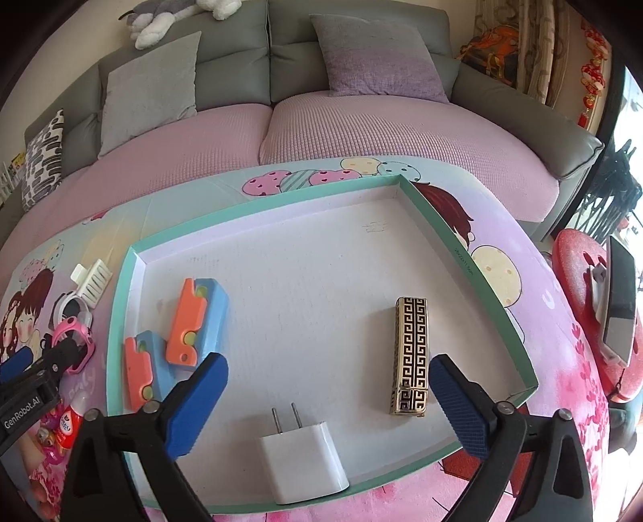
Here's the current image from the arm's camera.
the gold-and-black patterned case at (410,352) behind the white charger at (302,462) (depth): 0.04 meters.
depth at the tray at (257,209): 0.21 meters.
sensor-to-spot at (217,304) distance: 0.17 meters.
estimated depth of the spot at (525,335): 0.15 meters.
